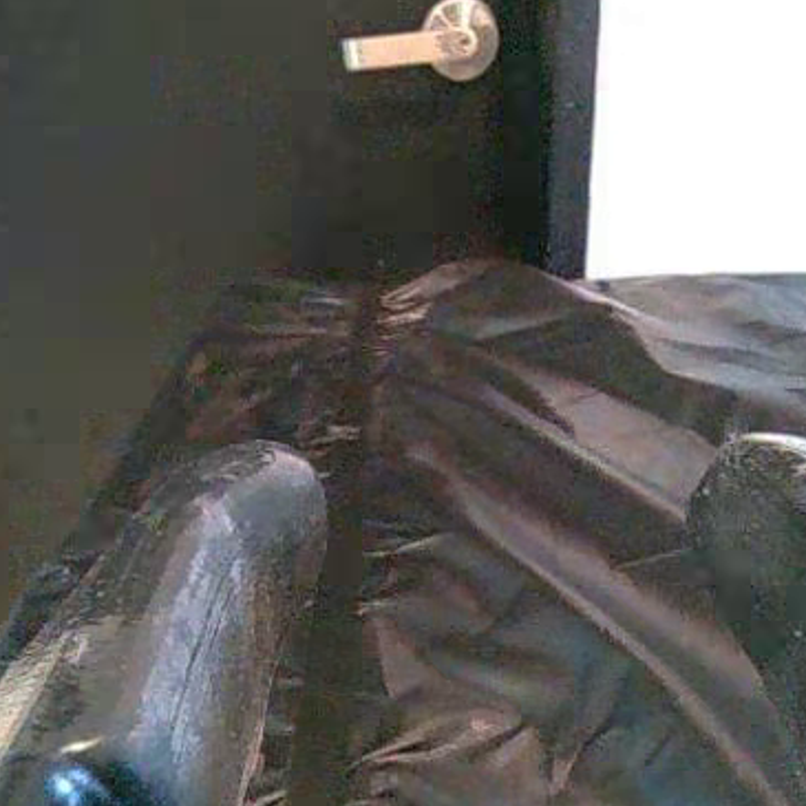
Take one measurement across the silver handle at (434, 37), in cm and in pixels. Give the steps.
Physical size ≈ 13.0 cm
Edges: (345, 37), (497, 37)
Size in the image = 497 - 345 = 152 px
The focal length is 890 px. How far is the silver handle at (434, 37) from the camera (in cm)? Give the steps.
Distance from the camera = focal length · physical size / size in the image = 890 · 13.0 / 152 = 76.1 cm
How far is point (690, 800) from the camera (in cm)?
22.8
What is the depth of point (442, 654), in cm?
28.2
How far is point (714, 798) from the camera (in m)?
0.228
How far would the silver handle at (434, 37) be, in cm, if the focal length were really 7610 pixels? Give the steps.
Distance from the camera = focal length · physical size / size in the image = 7610 · 13.0 / 152 = 650.9 cm
